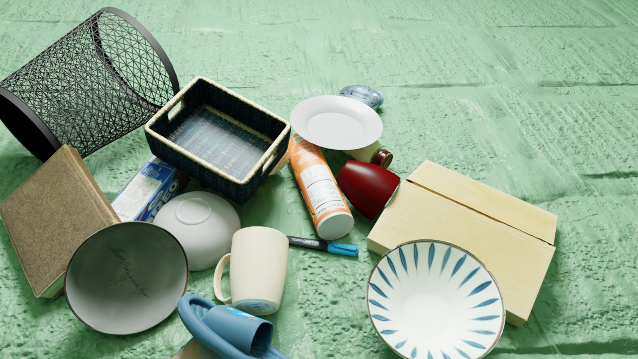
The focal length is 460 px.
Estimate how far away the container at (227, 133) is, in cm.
73.8
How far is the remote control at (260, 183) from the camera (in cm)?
82.8
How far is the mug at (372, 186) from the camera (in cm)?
77.7
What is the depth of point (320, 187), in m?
0.762
